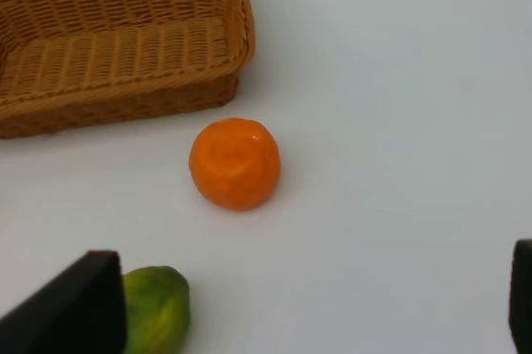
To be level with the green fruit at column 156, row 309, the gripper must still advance 7.6 in.
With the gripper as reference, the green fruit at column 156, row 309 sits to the left.
